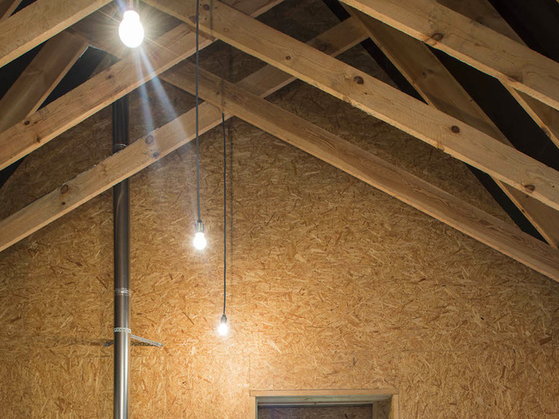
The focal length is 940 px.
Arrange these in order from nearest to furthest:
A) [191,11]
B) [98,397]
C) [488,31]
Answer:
[488,31] → [191,11] → [98,397]

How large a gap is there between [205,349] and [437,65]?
124 inches

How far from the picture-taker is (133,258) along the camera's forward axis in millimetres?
8373

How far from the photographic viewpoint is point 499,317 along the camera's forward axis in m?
8.07

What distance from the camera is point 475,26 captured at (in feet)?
17.0

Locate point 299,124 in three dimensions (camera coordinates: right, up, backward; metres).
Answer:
(0.16, 0.68, -7.54)

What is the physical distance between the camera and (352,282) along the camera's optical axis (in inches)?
323

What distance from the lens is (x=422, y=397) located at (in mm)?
7943

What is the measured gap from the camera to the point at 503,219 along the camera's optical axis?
8.13 m

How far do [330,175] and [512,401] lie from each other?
246cm

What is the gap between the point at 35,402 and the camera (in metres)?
8.00

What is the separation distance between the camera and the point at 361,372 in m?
8.01

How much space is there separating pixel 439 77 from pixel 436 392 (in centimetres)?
277

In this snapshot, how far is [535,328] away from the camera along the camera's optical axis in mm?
8025

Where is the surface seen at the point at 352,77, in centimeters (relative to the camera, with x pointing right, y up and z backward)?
(47, 86, -615)

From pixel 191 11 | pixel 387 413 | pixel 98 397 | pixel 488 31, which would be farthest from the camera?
pixel 387 413

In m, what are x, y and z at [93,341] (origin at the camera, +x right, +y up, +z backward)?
(-1.61, -1.14, -8.12)

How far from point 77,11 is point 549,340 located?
4839 millimetres

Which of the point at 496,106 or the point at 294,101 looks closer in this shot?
the point at 496,106

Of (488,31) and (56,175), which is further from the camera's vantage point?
(56,175)

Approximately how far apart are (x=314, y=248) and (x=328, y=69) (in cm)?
242

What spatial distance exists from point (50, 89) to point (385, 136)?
2.95m

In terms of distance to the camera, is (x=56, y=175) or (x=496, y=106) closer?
(x=496, y=106)
